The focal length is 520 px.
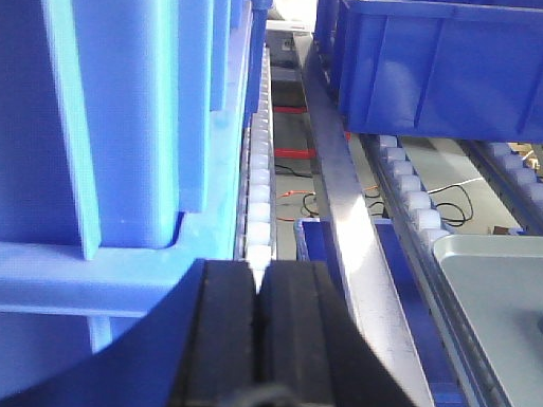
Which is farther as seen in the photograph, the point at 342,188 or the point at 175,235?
the point at 342,188

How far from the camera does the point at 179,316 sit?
92 mm

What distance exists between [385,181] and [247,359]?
0.563 m

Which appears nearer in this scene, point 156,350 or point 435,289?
point 156,350

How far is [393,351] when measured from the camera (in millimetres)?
366

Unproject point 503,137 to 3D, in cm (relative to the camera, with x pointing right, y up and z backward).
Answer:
(30.6, 8.7, -70.8)

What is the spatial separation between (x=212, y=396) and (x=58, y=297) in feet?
0.427

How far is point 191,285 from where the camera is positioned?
10.4 centimetres

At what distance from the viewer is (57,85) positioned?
0.164 meters

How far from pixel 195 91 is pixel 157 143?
3.2 centimetres

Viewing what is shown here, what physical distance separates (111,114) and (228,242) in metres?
0.097

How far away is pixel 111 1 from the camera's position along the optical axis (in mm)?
159

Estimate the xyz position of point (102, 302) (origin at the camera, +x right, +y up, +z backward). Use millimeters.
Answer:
(-62, -37, -192)

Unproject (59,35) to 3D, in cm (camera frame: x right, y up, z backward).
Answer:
(-6.6, 5.2, -15.9)

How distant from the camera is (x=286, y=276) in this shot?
0.351 ft

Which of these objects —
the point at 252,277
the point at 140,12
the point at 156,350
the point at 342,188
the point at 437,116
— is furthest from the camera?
the point at 437,116

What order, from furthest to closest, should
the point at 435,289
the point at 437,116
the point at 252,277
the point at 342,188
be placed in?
the point at 437,116, the point at 342,188, the point at 435,289, the point at 252,277

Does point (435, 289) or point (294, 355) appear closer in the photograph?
point (294, 355)

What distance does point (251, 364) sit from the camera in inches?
3.37

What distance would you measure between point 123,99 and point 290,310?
10.7 cm

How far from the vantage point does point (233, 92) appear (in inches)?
12.88

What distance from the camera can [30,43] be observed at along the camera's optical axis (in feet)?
0.530
